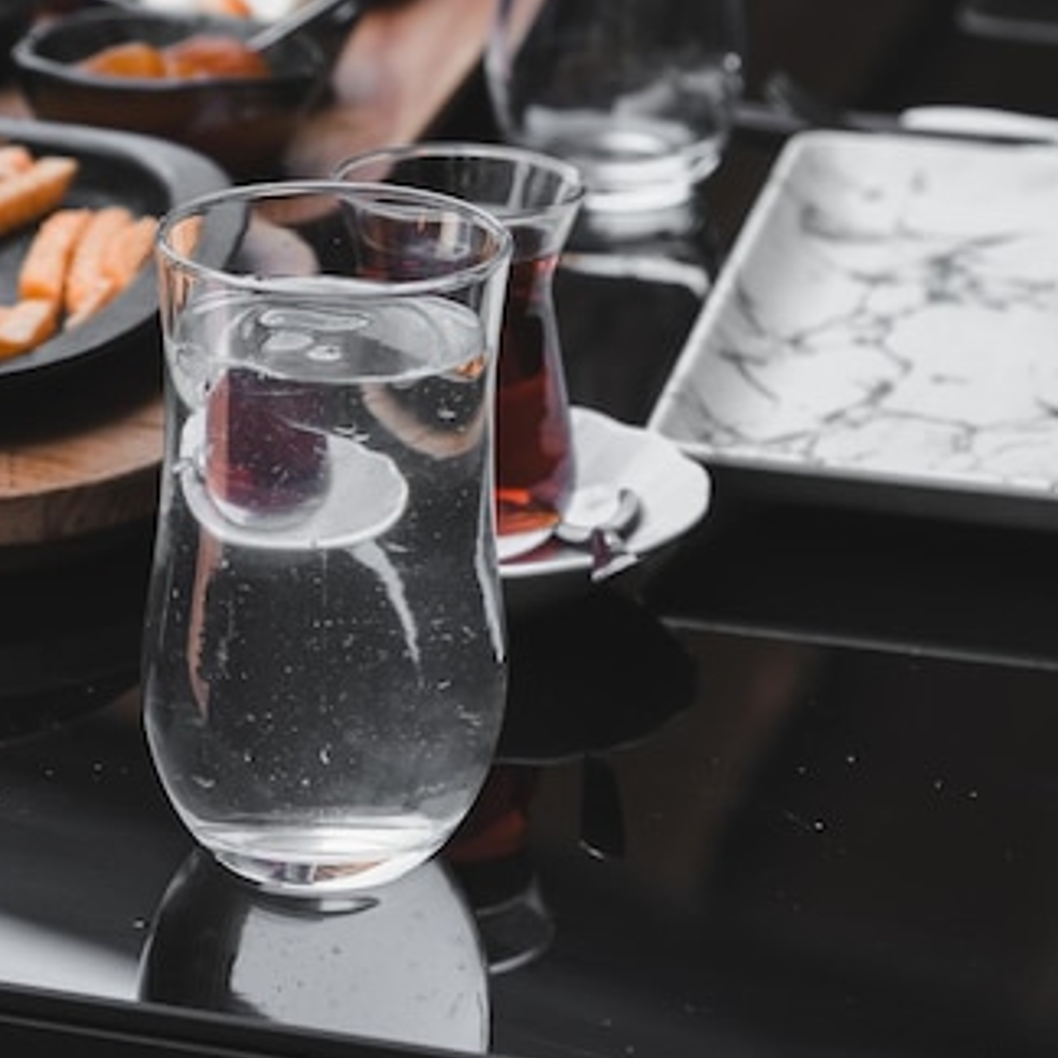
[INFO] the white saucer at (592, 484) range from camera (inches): 42.8
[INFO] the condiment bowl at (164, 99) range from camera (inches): 49.5
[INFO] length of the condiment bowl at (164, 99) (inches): 2.9
